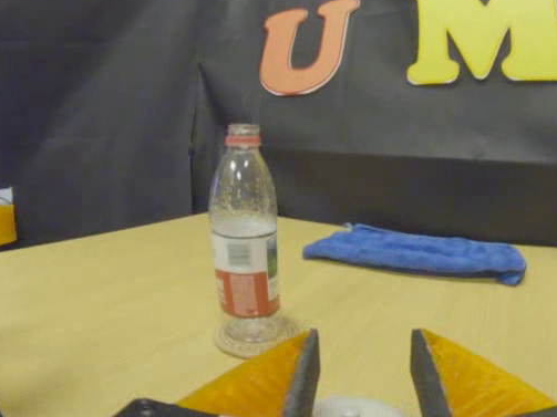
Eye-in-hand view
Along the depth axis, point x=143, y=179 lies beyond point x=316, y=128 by 28.3 centimetres.
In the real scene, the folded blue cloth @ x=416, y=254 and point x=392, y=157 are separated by 28.3 centimetres, point to point.
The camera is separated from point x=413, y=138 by 66.5 centimetres.
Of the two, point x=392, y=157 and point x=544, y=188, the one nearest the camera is point x=544, y=188.
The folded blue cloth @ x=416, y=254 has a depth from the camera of 50.7 centimetres.
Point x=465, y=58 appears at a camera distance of 56.2 centimetres.
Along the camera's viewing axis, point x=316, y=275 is 50.7 centimetres out.
